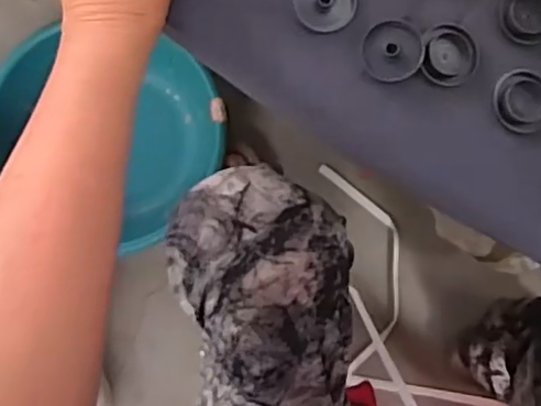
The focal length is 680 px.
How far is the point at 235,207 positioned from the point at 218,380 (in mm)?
110

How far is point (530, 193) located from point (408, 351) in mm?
497

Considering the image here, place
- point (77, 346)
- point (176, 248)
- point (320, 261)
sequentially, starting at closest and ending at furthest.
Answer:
point (77, 346)
point (320, 261)
point (176, 248)

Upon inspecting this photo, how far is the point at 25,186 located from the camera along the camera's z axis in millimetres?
298

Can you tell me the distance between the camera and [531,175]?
37.1 centimetres

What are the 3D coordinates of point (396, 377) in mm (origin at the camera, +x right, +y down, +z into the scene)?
(148, 205, 808)

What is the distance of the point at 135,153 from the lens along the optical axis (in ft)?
2.678

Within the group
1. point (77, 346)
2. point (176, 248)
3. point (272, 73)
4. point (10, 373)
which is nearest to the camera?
point (10, 373)

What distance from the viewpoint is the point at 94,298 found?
304mm

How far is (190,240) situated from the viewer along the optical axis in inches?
17.29

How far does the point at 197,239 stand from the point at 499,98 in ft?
0.661

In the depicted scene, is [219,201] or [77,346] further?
[219,201]

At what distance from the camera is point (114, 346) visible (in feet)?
2.704

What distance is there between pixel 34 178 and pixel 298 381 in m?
0.217

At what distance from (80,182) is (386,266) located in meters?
0.599

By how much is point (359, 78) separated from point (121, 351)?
22.27 inches

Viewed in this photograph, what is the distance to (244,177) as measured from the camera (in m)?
0.443

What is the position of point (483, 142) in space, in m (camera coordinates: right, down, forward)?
(0.118, -0.033, 0.372)

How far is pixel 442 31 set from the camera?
356 mm

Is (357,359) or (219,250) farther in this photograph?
(357,359)

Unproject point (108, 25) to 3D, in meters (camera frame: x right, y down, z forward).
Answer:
(-0.076, -0.083, 0.321)

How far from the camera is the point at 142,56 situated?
0.332 m

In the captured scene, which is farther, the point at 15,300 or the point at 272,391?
the point at 272,391
